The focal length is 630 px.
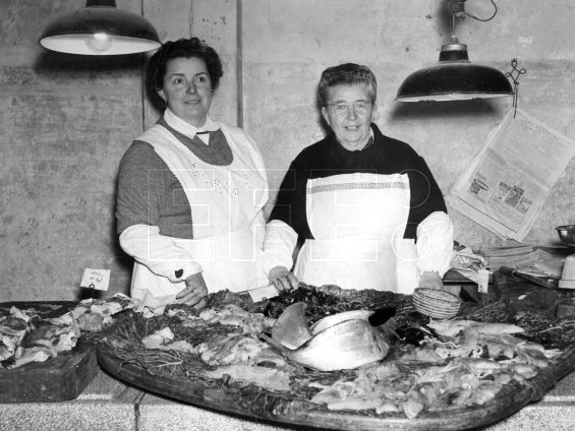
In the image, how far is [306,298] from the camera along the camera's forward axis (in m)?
2.63

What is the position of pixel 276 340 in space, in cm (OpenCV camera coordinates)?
(-4, 44, 224)

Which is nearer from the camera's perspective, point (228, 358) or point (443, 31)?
point (228, 358)

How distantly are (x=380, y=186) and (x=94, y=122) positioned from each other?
7.75ft

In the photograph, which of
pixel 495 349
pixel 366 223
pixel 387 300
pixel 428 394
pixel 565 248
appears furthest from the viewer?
pixel 565 248

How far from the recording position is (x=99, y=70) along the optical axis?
4.63 m

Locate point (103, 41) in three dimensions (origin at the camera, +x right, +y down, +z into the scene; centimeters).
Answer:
(-94, -89, 319)

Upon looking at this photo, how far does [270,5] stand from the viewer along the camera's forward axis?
4563 mm

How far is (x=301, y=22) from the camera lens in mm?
4562

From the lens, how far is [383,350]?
2.08 m

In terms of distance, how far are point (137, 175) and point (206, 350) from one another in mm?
1232

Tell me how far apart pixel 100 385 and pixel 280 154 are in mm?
2749

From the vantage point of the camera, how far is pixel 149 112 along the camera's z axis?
456 centimetres

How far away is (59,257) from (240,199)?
6.77 feet

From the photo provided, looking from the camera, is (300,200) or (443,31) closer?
(300,200)

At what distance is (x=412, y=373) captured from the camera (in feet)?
6.35

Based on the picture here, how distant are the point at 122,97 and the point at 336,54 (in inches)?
63.0

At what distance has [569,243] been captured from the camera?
386cm

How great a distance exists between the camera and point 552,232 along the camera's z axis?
4.69 m

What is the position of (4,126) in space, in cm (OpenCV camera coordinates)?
(-212, -67, 471)

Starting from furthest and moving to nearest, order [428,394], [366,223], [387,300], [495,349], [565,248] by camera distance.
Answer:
1. [565,248]
2. [366,223]
3. [387,300]
4. [495,349]
5. [428,394]

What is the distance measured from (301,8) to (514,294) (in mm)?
2525

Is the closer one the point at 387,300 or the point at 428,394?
the point at 428,394
